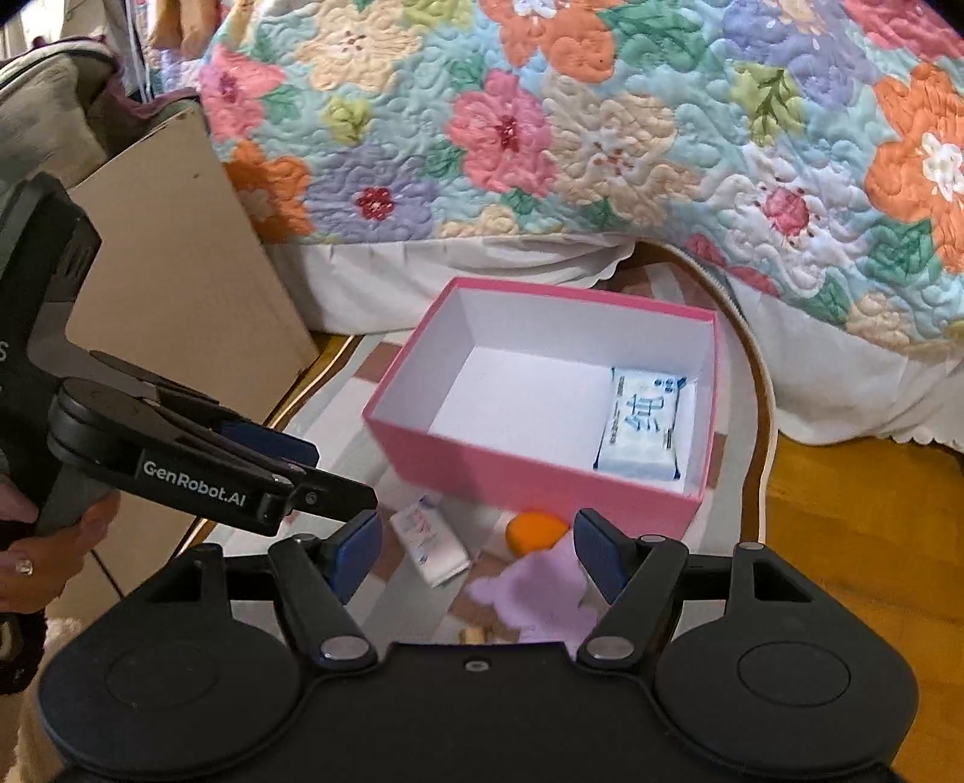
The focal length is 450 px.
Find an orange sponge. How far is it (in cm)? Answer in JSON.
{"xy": [534, 531], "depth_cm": 36.8}
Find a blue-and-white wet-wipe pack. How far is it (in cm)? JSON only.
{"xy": [637, 447], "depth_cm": 41.1}
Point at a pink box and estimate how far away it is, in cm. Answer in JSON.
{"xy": [493, 403], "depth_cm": 49.5}
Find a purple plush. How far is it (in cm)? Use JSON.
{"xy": [537, 594], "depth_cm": 33.1}
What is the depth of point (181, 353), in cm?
40.8
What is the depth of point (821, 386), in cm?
33.1
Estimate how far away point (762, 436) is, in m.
0.389
